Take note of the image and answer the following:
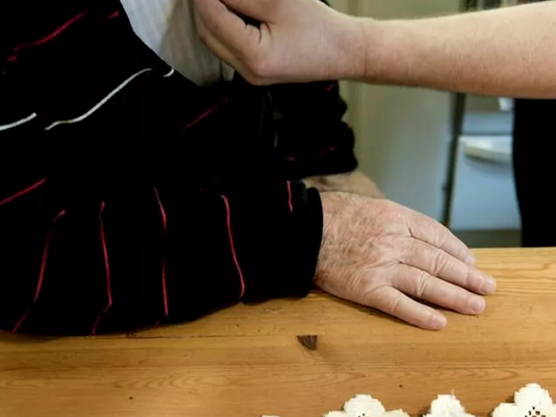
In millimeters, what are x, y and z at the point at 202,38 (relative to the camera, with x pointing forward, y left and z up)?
(711, 78, 180)

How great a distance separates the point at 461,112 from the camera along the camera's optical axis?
1533 mm

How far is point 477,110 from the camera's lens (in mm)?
1515

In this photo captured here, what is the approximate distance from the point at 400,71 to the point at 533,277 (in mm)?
263

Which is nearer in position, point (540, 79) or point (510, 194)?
point (540, 79)

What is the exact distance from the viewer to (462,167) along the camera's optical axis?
5.40ft

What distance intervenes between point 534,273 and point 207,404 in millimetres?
355

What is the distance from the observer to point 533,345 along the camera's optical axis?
0.60 metres

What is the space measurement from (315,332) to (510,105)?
1.00 meters

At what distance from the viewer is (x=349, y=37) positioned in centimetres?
69

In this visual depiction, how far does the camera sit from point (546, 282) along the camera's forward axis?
664 mm

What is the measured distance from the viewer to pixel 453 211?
1.76 m

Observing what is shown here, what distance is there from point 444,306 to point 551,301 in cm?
11

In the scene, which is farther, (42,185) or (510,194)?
(510,194)

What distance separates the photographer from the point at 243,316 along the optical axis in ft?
2.16

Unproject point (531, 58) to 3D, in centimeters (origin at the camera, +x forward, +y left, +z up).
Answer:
(66, -27, 16)

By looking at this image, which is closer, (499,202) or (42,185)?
(42,185)

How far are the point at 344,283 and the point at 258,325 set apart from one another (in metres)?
0.09

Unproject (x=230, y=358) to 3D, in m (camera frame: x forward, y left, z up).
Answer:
(0.62, 0.04, -0.14)

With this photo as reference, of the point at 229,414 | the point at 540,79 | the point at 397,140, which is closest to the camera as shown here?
the point at 229,414

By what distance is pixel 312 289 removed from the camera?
68cm

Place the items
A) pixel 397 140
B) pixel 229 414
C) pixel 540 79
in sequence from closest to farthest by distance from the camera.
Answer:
pixel 229 414 < pixel 540 79 < pixel 397 140

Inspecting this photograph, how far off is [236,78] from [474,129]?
0.90 meters
